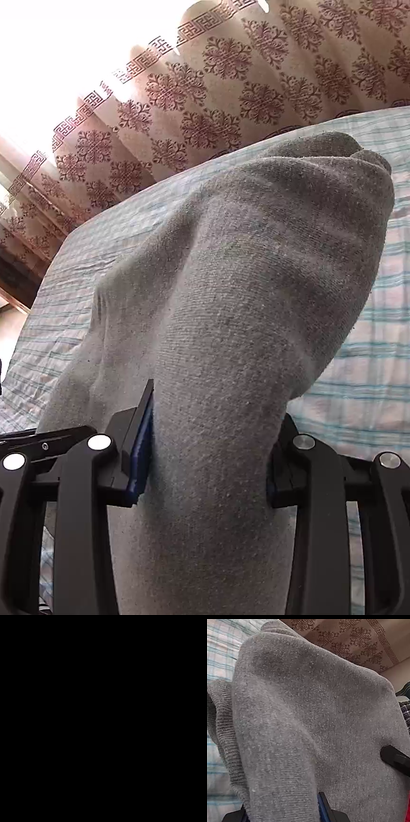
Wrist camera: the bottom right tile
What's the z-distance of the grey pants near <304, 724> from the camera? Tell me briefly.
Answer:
Looks like 12.4 cm.
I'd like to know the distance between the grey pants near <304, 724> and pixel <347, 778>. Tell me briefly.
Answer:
Best guess: 5.6 cm.
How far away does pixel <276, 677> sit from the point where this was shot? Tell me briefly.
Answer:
That's 12.5 cm.
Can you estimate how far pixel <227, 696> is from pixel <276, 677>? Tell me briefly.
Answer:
Roughly 3.8 cm.
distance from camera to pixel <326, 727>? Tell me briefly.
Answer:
14.1 cm from the camera.
